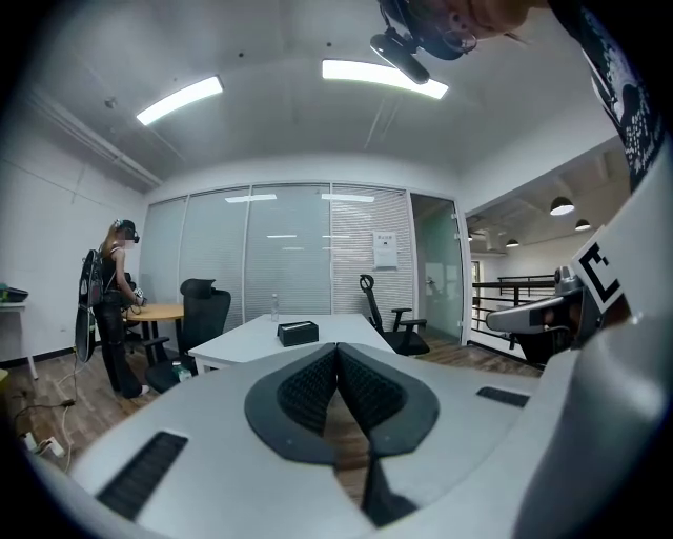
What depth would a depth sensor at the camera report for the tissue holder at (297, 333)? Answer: Looks like 0.80 m.
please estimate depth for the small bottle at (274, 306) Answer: Close to 1.26 m.
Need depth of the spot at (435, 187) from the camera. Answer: The spot at (435, 187) sits about 2.09 m away.
